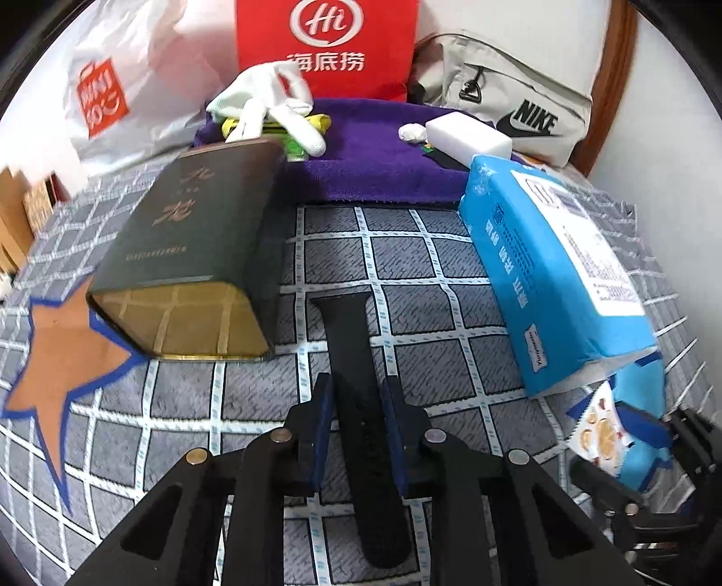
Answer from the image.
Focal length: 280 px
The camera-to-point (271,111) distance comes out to 0.182 meters.
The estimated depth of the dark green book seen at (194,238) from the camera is 0.084 meters.
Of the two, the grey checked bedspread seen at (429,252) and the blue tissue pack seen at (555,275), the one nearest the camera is the blue tissue pack.
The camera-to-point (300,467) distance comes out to 0.068 meters.
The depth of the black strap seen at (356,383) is 0.124 meters.
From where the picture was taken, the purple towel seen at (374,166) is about 0.171 meters away.
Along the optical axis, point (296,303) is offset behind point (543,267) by 0.037 meters.
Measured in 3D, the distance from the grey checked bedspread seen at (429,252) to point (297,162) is 0.108 meters.
